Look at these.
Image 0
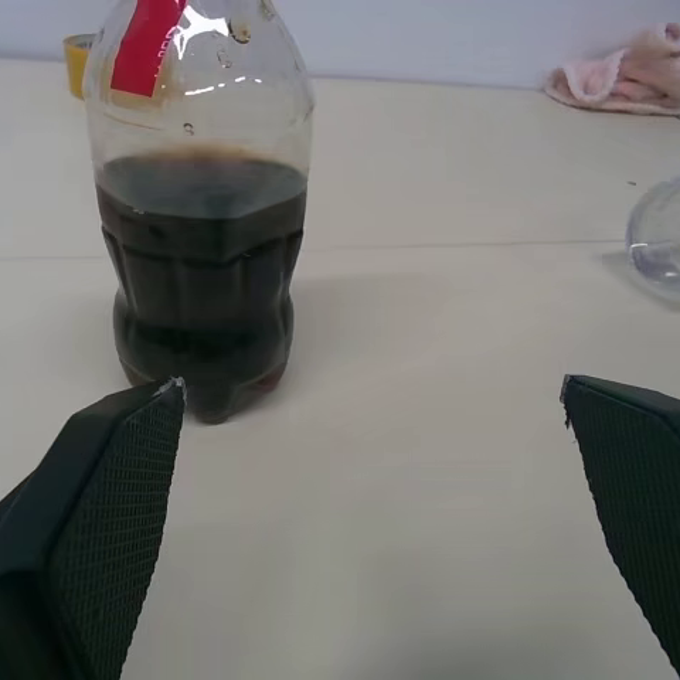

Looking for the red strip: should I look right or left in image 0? left
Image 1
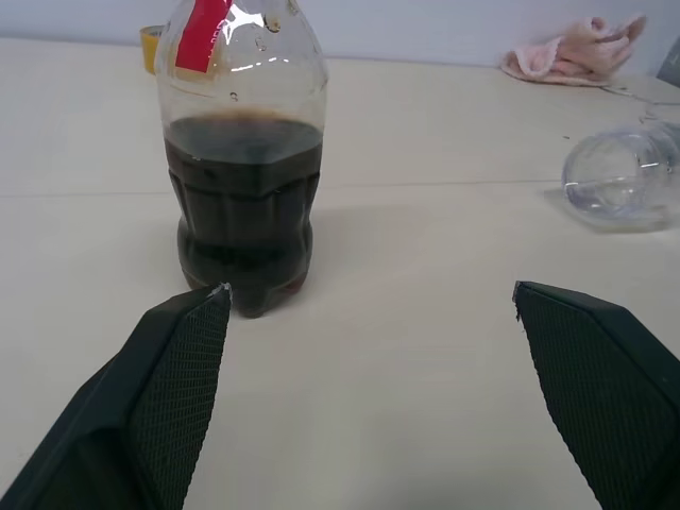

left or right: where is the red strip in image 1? left
